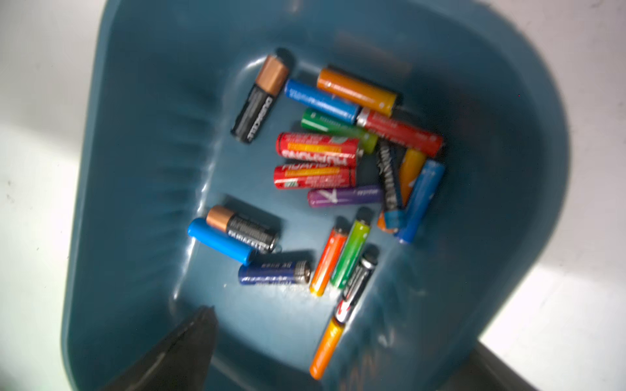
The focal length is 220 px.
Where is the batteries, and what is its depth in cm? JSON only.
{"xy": [318, 159], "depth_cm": 12.5}
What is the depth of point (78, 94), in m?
0.172
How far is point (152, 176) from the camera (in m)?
0.137
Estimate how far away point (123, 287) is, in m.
0.142
